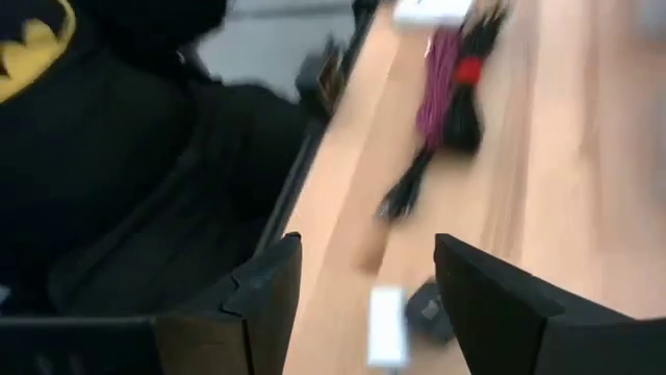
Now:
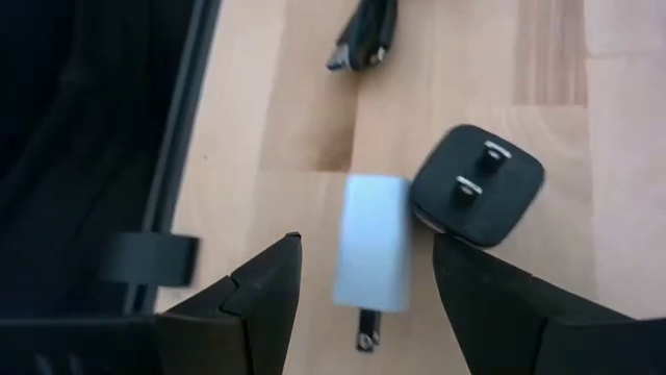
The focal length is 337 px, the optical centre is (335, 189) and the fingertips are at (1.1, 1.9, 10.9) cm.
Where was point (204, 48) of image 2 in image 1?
[305, 170]
